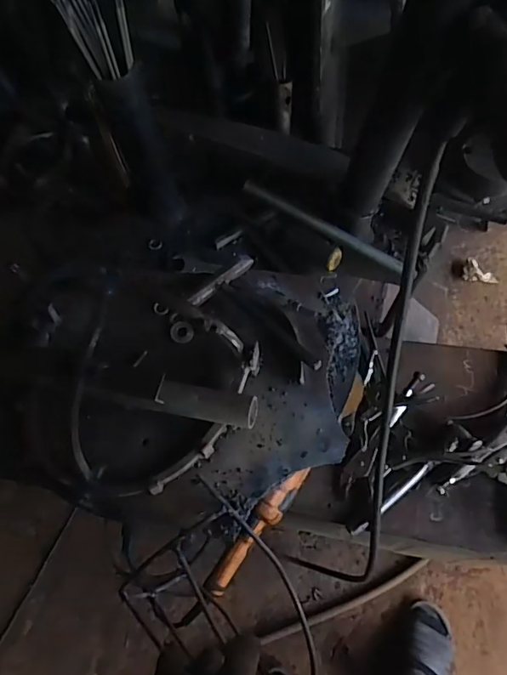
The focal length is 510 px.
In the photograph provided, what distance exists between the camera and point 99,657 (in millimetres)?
1201

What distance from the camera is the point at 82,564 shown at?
1.265 meters

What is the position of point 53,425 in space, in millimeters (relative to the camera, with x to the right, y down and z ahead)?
(-217, 95, 547)

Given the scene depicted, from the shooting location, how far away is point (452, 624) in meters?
1.135

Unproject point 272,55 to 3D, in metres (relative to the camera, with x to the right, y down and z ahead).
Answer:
(0.026, -0.377, 0.678)

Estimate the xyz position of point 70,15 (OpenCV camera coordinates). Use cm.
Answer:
(-17.5, -30.7, 48.3)

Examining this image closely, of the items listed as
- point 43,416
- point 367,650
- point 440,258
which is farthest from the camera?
point 440,258

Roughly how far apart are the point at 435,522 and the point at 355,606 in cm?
54.3

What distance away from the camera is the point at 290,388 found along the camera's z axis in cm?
54.0

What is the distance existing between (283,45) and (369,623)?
3.840 ft

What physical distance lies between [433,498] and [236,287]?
1.511 ft

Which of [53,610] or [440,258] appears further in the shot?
[440,258]

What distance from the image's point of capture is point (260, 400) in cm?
53.6

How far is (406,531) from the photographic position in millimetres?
767

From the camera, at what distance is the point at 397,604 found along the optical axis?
1.162 m

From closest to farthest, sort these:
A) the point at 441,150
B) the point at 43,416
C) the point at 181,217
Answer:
the point at 441,150, the point at 43,416, the point at 181,217

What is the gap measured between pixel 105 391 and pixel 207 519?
6.74 inches

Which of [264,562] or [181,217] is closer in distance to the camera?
[181,217]

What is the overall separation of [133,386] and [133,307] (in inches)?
3.63

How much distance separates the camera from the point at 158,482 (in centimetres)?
49.2

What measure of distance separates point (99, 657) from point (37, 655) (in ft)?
0.490

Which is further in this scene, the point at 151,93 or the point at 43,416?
the point at 151,93

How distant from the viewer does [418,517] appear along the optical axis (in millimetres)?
769
